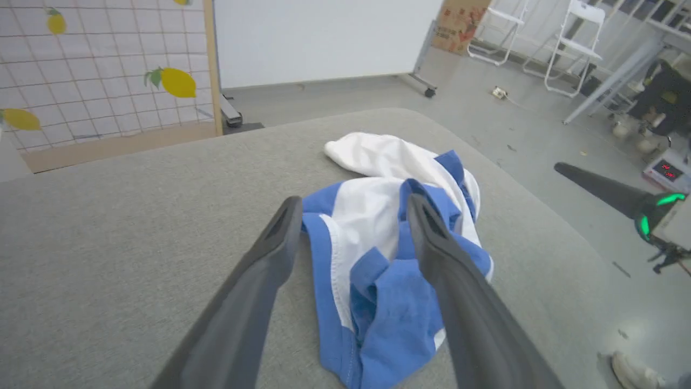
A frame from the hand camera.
Depth to pixel (92, 276), please. A rough figure will do. Say it as you would aloud. nineteen centimetres
whats closer to the camera pixel (253, 166) or pixel (215, 235) pixel (215, 235)
Which lies at a shorter distance from the camera: pixel (368, 360) or pixel (51, 116)? pixel (368, 360)
What distance is pixel (263, 29) from the camera at? A rough figure will do. Say it as you would aloud. ninety-three centimetres
